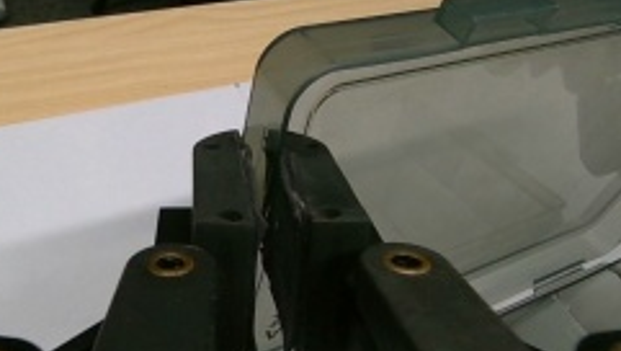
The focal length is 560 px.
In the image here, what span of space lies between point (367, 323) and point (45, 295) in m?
0.183

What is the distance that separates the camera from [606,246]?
0.885ft

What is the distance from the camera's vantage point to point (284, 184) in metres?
0.092

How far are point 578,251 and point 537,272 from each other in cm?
2.6

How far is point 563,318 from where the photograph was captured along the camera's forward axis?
236 millimetres

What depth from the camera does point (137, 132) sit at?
11.01 inches

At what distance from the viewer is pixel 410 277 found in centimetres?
7.2

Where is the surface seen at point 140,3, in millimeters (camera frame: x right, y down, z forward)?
(-413, -417, 1315)

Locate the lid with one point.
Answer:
(498, 130)

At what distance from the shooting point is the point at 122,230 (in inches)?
9.54

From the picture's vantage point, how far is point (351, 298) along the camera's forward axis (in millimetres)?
81

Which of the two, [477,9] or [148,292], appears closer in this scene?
[148,292]

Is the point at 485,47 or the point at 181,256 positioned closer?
the point at 181,256

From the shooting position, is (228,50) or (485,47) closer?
(485,47)

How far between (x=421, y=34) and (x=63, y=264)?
0.598 feet

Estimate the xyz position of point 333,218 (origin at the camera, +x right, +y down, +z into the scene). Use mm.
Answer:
(3, 6, 83)

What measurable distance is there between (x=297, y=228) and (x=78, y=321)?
0.538ft

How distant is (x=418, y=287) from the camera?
70mm
